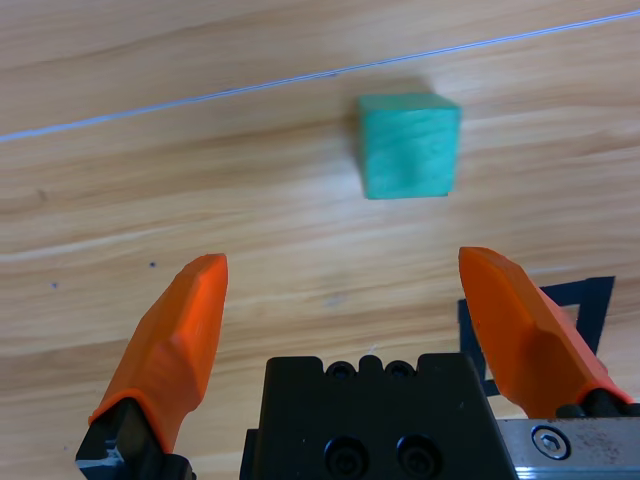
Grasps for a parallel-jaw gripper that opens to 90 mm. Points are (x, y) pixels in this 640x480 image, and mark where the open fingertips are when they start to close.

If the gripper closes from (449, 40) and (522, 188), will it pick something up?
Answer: No

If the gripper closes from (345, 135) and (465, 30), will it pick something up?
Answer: No

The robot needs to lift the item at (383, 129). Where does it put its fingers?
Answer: [[334, 140], [461, 136]]

